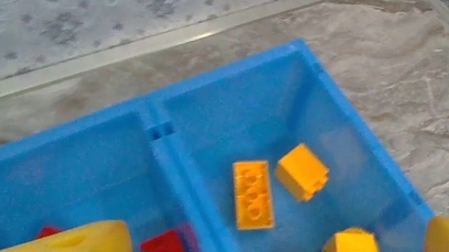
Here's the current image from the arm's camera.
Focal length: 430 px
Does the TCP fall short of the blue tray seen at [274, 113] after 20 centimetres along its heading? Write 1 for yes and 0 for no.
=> 1
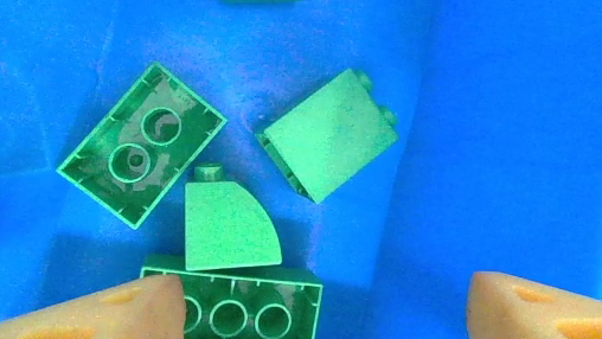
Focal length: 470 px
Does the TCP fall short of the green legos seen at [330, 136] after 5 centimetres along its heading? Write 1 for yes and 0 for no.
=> 1
